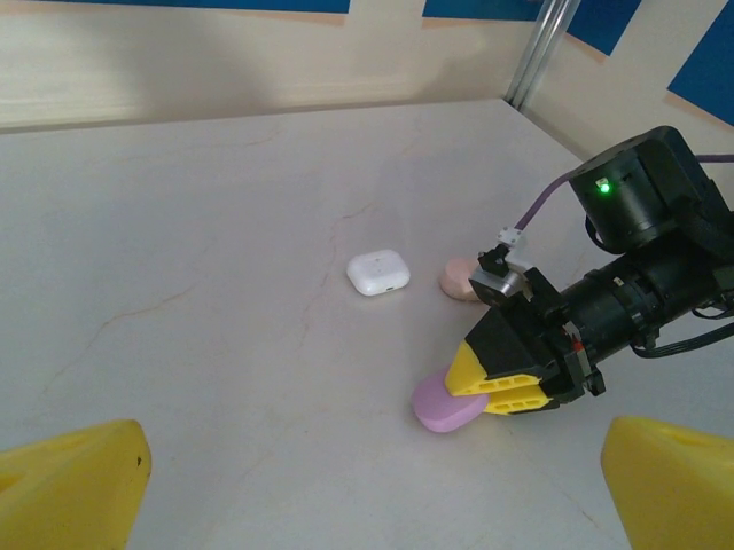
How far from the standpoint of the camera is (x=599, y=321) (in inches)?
11.93

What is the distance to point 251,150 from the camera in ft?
1.828

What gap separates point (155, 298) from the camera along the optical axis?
38.0 centimetres

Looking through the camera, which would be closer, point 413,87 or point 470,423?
point 470,423

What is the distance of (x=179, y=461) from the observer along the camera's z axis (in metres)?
0.296

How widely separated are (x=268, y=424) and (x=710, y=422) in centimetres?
39.6

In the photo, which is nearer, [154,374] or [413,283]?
[154,374]

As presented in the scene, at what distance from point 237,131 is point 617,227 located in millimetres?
465

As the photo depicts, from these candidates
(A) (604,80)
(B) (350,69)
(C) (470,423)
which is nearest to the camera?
(C) (470,423)

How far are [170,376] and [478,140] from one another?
56.7 centimetres

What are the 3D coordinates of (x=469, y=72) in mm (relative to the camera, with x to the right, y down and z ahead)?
(180, -357, 793)

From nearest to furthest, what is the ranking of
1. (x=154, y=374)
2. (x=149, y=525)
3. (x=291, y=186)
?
(x=149, y=525)
(x=154, y=374)
(x=291, y=186)

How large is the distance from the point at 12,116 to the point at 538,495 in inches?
25.24

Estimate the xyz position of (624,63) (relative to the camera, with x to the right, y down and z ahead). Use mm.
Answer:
(410, -337, 713)

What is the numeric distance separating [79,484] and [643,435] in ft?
0.319

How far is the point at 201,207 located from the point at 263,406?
234 mm

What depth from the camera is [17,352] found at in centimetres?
32.4

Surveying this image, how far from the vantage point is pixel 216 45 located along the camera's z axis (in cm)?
55.0

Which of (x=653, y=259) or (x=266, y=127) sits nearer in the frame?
(x=653, y=259)

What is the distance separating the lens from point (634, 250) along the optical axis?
0.306 m

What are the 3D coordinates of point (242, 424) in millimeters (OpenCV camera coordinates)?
(-90, 108, 322)

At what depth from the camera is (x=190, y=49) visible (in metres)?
0.539

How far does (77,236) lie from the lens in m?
0.408
